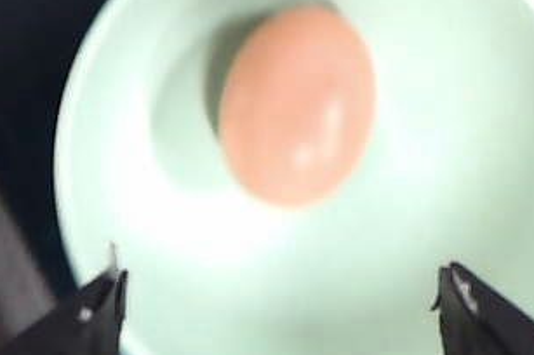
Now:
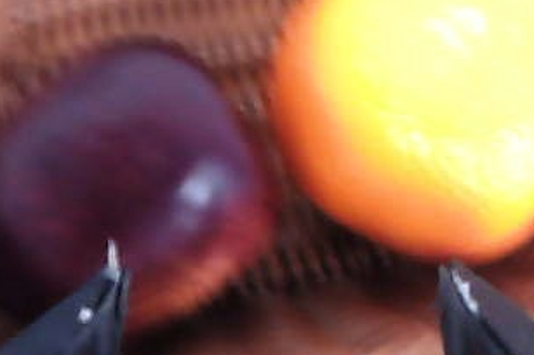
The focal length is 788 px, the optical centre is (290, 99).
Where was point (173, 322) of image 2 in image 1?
out of view
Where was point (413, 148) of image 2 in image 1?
out of view
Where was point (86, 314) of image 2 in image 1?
on the gripper
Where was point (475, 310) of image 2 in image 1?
on the gripper
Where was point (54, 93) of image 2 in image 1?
out of view
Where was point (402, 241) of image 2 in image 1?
out of view
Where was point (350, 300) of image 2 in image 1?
out of view
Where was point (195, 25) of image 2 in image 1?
out of view
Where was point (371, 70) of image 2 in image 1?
out of view
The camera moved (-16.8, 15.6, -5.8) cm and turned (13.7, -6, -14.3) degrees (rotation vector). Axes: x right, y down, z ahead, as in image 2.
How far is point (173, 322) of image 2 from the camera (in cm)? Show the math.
Match in image 1: out of view, so can't triangulate
Estimated depth ≈ 16.9 cm
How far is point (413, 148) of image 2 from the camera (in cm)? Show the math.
Match in image 1: out of view, so can't triangulate
Estimated depth ≈ 16.8 cm
